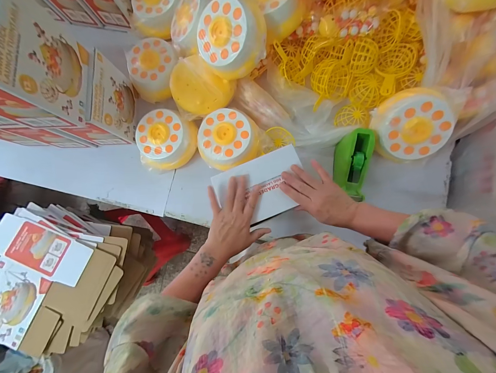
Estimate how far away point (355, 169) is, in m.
0.560
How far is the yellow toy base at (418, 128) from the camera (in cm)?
58.0
